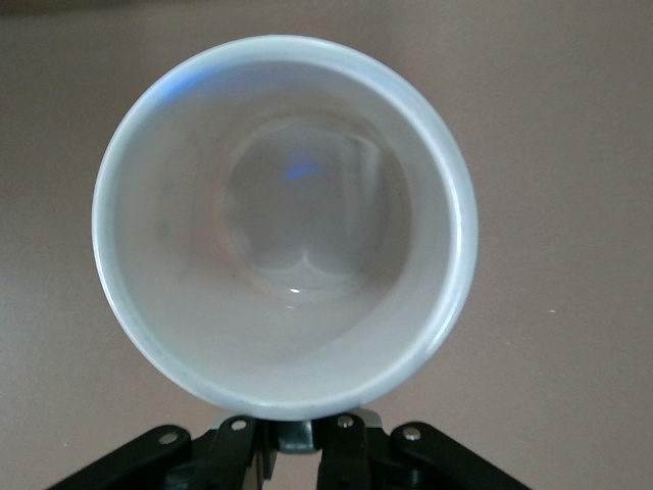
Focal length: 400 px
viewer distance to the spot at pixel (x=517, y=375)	7.4in
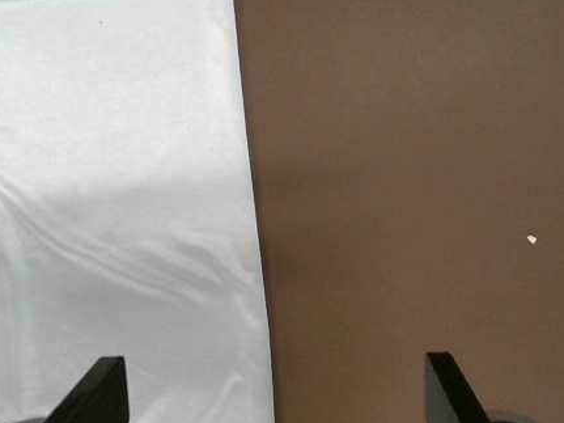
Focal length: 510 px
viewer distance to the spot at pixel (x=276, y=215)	22.3in
